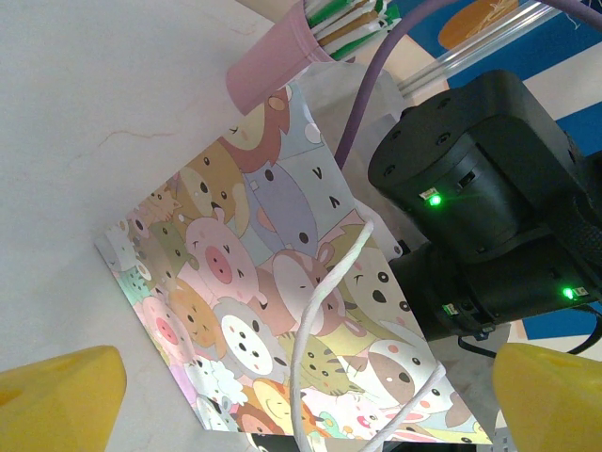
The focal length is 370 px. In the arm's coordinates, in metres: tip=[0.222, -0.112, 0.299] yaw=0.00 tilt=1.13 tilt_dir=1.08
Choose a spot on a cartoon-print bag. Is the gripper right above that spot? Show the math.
Cartoon-print bag: at (218, 261)
Going straight down, the gripper lands at: (39, 398)
Gap right in the image ~ 0.043 m
Gap up in the image ~ 0.074 m
Image right, in the arm's axes = (cos(yaw), sin(yaw)) = (cos(0.00), sin(0.00)) = (1.000, 0.000)
Image up, in the arm's axes = (-sin(yaw), cos(yaw)) = (0.000, 1.000)
Move = gap right * image right + gap up * image up = 0.043 * (1.000, 0.000) + 0.074 * (0.000, 1.000) = (0.043, 0.074) m
New position = tip + move = (0.222, -0.112) + (0.043, 0.074) = (0.265, -0.038) m
Length of the move = sqrt(0.043**2 + 0.074**2) = 0.086 m
Lined up (within 0.02 m)? 0.086 >= 0.02, so no
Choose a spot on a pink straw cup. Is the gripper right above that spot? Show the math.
Pink straw cup: at (289, 47)
Going straight down, the gripper lands at: (39, 398)
Gap right in the image ~ 0.129 m
Gap up in the image ~ 0.386 m
Image right, in the arm's axes = (cos(yaw), sin(yaw)) = (cos(0.00), sin(0.00)) = (1.000, 0.000)
Image up, in the arm's axes = (-sin(yaw), cos(yaw)) = (0.000, 1.000)
Move = gap right * image right + gap up * image up = 0.129 * (1.000, 0.000) + 0.386 * (0.000, 1.000) = (0.129, 0.386) m
New position = tip + move = (0.222, -0.112) + (0.129, 0.386) = (0.351, 0.274) m
Length of the move = sqrt(0.129**2 + 0.386**2) = 0.407 m
Lined up (within 0.02 m)? 0.407 >= 0.02, so no
